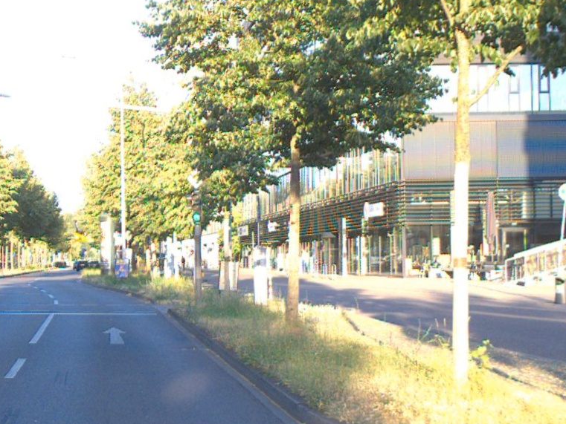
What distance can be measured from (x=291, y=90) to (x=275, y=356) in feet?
22.2

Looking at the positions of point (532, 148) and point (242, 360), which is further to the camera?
point (532, 148)

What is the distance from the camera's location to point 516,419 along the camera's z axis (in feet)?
33.4

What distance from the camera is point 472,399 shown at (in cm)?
1105

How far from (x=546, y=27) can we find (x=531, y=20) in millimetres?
157

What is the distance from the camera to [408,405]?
10.8 m

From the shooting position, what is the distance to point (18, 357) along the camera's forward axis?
1731 cm

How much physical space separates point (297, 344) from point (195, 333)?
6.05 meters

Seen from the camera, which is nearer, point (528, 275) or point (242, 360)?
point (242, 360)

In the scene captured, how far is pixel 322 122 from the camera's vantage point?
2009 cm

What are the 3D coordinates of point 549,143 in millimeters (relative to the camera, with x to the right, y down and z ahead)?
(13942, -3439, 66182)

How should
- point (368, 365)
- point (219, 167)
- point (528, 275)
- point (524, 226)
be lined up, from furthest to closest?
point (524, 226), point (528, 275), point (219, 167), point (368, 365)

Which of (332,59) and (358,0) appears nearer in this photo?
(358,0)

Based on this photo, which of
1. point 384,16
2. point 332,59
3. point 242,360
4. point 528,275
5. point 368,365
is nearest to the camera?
point 384,16

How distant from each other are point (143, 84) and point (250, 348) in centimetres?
5049

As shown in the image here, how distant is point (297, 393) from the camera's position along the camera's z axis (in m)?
12.0

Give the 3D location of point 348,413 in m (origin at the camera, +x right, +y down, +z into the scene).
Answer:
(0.56, 1.66, 10.51)

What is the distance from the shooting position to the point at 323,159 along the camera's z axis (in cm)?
2266

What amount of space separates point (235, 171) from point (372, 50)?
16346 millimetres

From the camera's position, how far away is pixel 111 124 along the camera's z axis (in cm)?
6507

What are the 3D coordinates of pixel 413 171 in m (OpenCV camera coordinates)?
(6.88, -2.08, 65.84)

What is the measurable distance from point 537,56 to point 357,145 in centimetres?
990

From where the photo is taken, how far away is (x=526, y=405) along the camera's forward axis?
10.9 meters
